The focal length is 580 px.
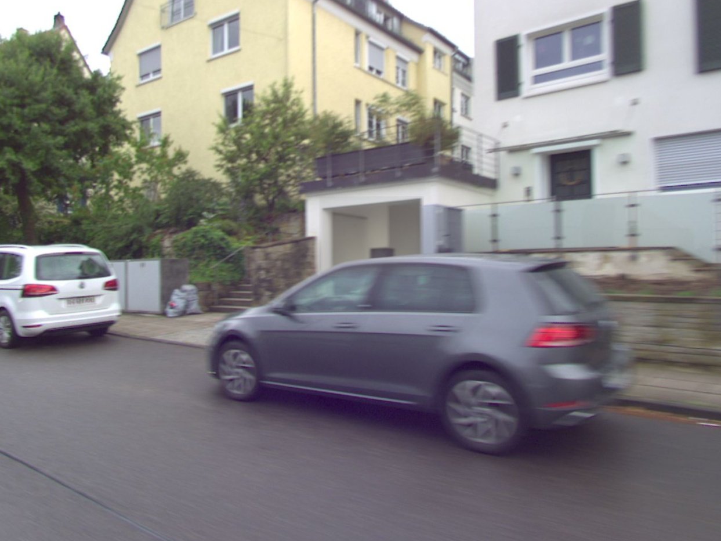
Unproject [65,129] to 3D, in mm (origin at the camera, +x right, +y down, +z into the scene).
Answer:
(-9095, -4226, 16968)

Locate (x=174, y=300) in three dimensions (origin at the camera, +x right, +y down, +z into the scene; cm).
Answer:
(-425, 67, 1288)

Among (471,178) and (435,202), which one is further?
(471,178)

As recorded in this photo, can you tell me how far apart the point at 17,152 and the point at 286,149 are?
8.02 meters

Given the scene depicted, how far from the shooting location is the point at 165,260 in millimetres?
13111

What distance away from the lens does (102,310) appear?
31.7ft

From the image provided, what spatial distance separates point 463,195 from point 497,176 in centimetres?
154

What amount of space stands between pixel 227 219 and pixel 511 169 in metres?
7.47

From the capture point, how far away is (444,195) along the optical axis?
41.1 ft

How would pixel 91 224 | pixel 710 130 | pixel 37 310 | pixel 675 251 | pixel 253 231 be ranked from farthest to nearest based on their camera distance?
pixel 91 224 → pixel 253 231 → pixel 710 130 → pixel 675 251 → pixel 37 310

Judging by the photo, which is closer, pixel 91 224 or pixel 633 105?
pixel 633 105

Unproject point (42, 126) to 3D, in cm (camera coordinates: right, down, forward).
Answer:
(-980, -432, 1688)

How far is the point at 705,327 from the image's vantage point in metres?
6.94

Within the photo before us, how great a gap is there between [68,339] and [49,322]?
2.30 ft

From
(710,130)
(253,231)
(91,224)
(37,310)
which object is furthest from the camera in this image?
(91,224)

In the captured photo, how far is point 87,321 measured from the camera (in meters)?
9.41

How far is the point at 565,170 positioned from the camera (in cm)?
1373

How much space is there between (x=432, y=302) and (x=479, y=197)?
9602 mm

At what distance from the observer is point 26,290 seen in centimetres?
880

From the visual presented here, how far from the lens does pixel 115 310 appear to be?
32.5ft

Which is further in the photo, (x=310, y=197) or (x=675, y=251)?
(x=310, y=197)

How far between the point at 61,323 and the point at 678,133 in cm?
1221

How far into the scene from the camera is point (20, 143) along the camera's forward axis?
56.0 feet
